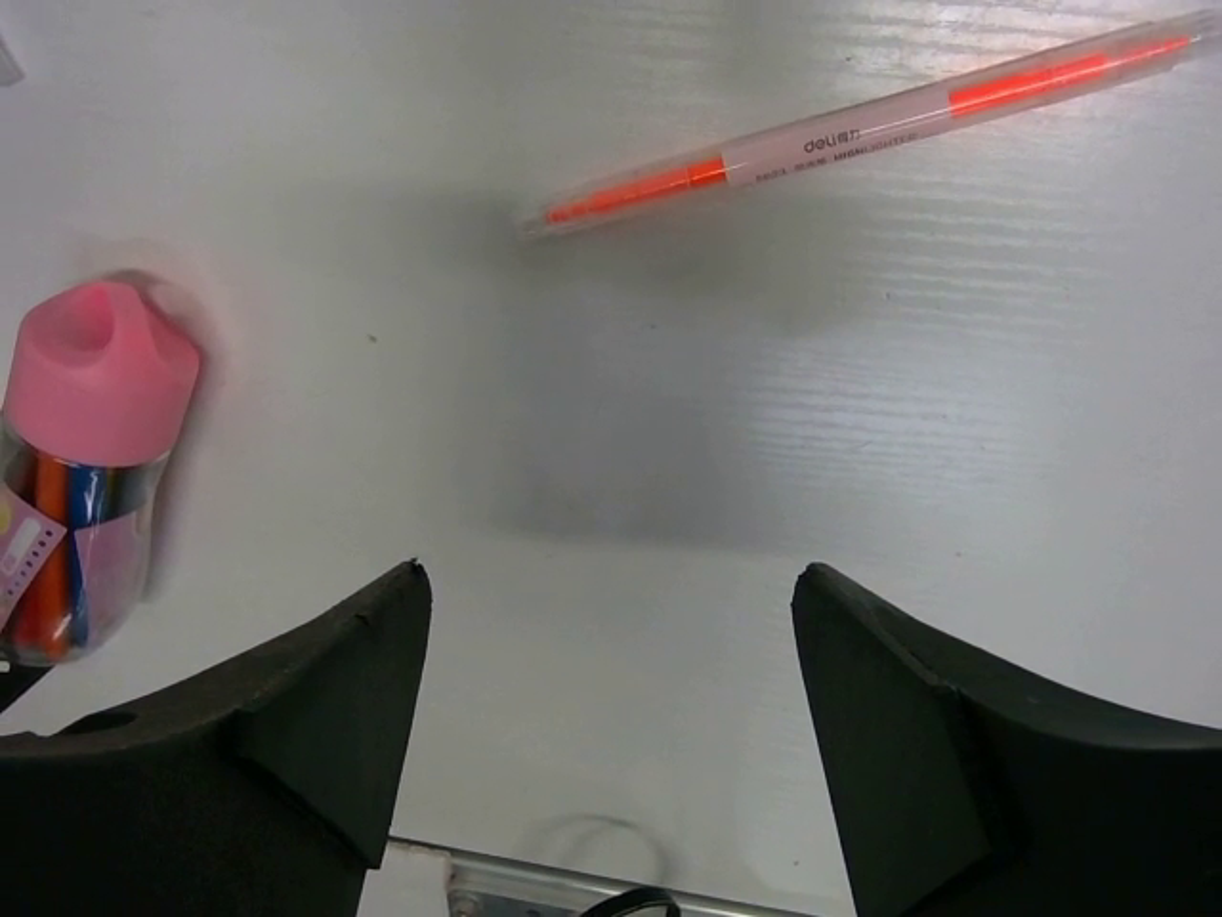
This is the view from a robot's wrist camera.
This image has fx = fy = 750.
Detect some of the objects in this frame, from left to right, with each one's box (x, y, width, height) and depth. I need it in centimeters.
pink-capped marker container: [0, 281, 200, 384]; 19.1 cm
orange highlighter pen: [519, 11, 703, 226]; 15.3 cm

